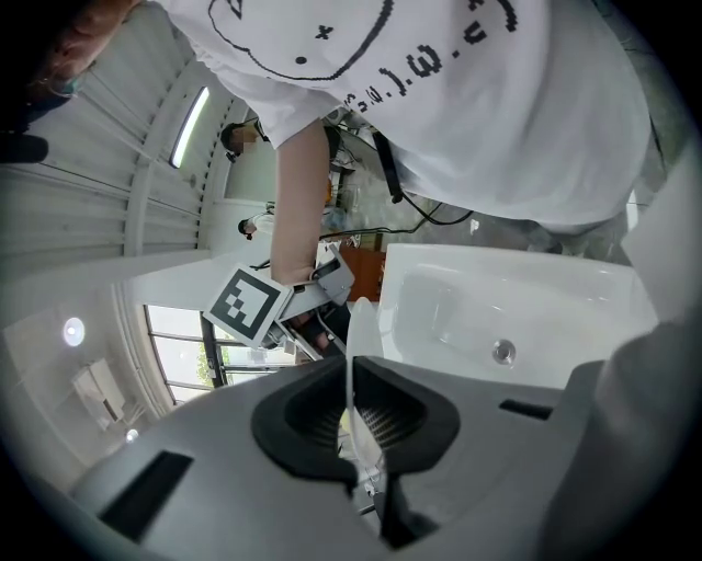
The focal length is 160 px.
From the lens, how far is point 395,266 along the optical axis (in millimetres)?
487

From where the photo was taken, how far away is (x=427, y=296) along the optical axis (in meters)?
0.417

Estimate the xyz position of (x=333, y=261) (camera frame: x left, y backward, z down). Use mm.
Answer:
(18, -206, -20)

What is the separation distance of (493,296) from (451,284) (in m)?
0.102

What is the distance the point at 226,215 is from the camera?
281.3 cm

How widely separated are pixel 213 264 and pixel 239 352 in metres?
2.361

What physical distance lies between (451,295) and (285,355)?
185.70 inches

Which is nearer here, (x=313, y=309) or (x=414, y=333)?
(x=313, y=309)

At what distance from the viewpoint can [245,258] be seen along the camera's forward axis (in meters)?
3.103

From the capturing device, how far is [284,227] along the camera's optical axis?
0.215m

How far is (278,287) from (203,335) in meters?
4.892

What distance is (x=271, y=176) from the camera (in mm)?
3136

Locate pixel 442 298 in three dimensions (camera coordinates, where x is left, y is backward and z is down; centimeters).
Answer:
(-24.5, -39.6, 5.5)

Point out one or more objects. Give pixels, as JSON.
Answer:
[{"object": "plate", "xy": [358, 329]}]

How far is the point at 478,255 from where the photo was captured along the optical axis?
299 mm

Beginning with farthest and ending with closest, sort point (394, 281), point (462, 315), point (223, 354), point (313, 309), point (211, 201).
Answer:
point (223, 354) > point (211, 201) > point (394, 281) > point (462, 315) > point (313, 309)

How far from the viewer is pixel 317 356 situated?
15.7 centimetres

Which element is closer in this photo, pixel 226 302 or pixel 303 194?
pixel 226 302
